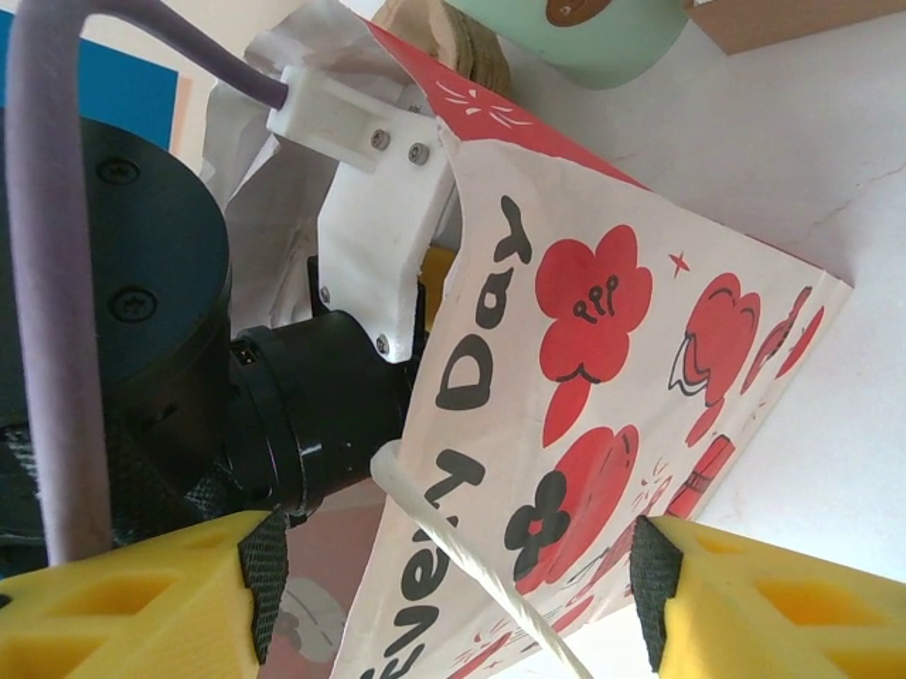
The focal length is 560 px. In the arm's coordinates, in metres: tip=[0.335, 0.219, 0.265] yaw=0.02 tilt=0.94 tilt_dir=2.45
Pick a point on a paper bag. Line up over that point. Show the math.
Paper bag: pixel (617, 338)
Going straight down, the gripper lands at: (833, 444)
Error right in the image ≈ -0.007 m
Error up in the image ≈ 0.039 m
Image right, in the arm's axes = (cos(yaw), sin(yaw)) = (cos(0.02), sin(0.02)) = (1.000, 0.020)
Image up, in the arm's axes = (-sin(yaw), cos(yaw)) = (-0.020, 1.000)
Move = error right × image right + error up × image up = -0.007 × (1.000, 0.020) + 0.039 × (-0.020, 1.000) = (-0.008, 0.039) m
New position = tip + move = (0.335, 0.219) + (-0.008, 0.039) = (0.327, 0.258) m
Distance to move = √((-0.008)² + 0.039²) = 0.040 m
Lined up before the move (within 0.02 m)? 0.040 ≥ 0.02, so no
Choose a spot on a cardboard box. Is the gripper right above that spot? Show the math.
Cardboard box: pixel (738, 24)
Going straight down, the gripper lands at: (833, 444)
Error right in the image ≈ -0.023 m
Error up in the image ≈ 0.212 m
Image right, in the arm's axes = (cos(yaw), sin(yaw)) = (cos(0.02), sin(0.02)) = (1.000, 0.020)
Image up, in the arm's axes = (-sin(yaw), cos(yaw)) = (-0.020, 1.000)
Move = error right × image right + error up × image up = -0.023 × (1.000, 0.020) + 0.212 × (-0.020, 1.000) = (-0.027, 0.212) m
New position = tip + move = (0.335, 0.219) + (-0.027, 0.212) = (0.308, 0.431) m
Distance to move = √((-0.027)² + 0.212²) = 0.214 m
Lined up (within 0.02 m)? 0.214 ≥ 0.02, so no
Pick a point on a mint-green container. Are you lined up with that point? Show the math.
Mint-green container: pixel (602, 43)
Going straight down, the gripper lands at: (833, 444)
Error right in the image ≈ -0.091 m
Error up in the image ≈ 0.226 m
Image right, in the arm's axes = (cos(yaw), sin(yaw)) = (cos(0.02), sin(0.02)) = (1.000, 0.020)
Image up, in the arm's axes = (-sin(yaw), cos(yaw)) = (-0.020, 1.000)
Move = error right × image right + error up × image up = -0.091 × (1.000, 0.020) + 0.226 × (-0.020, 1.000) = (-0.096, 0.224) m
New position = tip + move = (0.335, 0.219) + (-0.096, 0.224) = (0.239, 0.443) m
Distance to move = √((-0.096)² + 0.224²) = 0.244 m
Lined up (within 0.02 m)? 0.244 ≥ 0.02, so no
